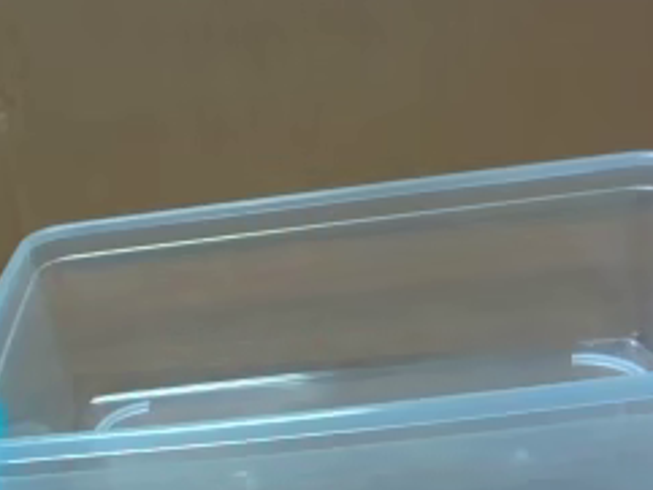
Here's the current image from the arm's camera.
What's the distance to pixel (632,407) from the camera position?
It's roughly 0.294 m from the lens.
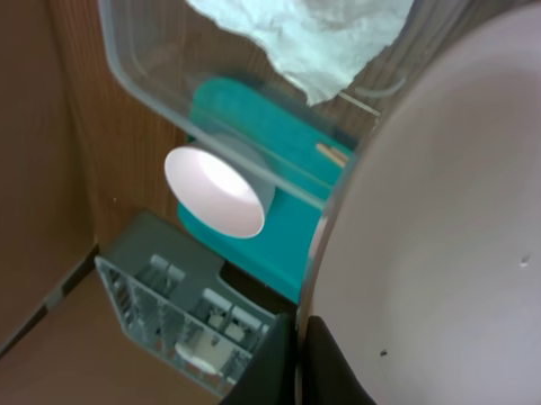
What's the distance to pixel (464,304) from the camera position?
It's roughly 0.138 m from the lens.
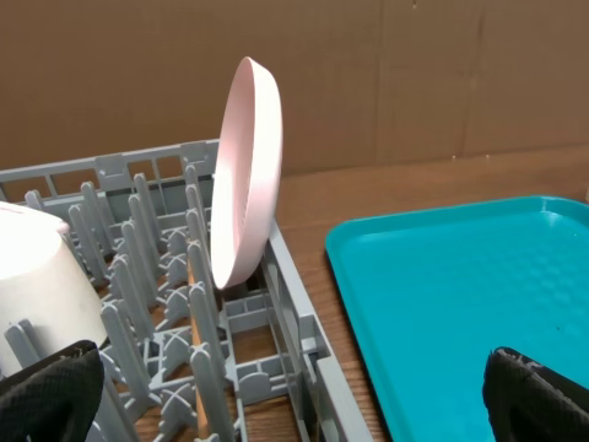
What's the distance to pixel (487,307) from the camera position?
It's roughly 0.339 m from the lens.
